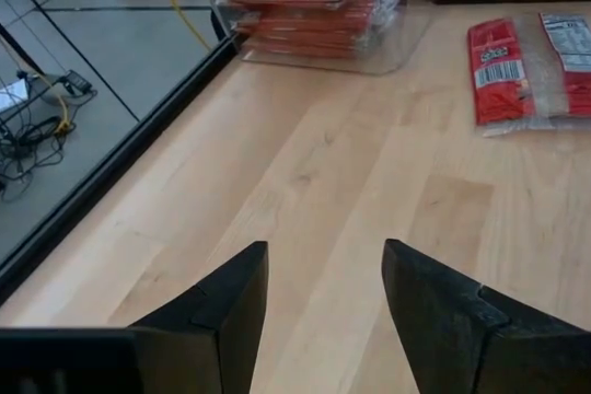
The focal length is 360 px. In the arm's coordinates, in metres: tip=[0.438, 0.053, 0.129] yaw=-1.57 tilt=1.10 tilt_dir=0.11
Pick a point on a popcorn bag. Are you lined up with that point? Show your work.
Popcorn bag: pixel (546, 88)
Spot straight below the gripper: (360, 383)
Error right in the image ≈ 0.182 m
Error up in the image ≈ 0.207 m
Image right, in the arm's axes = (cos(yaw), sin(yaw)) = (cos(-1.57), sin(-1.57)) = (0.001, -1.000)
Image up, in the arm's axes = (-sin(yaw), cos(yaw)) = (1.000, 0.001)
Move = error right × image right + error up × image up = 0.182 × (0.001, -1.000) + 0.207 × (1.000, 0.001) = (0.207, -0.182) m
Target = tip + move = (0.438, 0.053) + (0.207, -0.182) = (0.645, -0.129) m
Distance to move = √(0.207² + (-0.182)²) = 0.276 m
Lined up (within 0.02 m)? 0.276 ≥ 0.02, so no
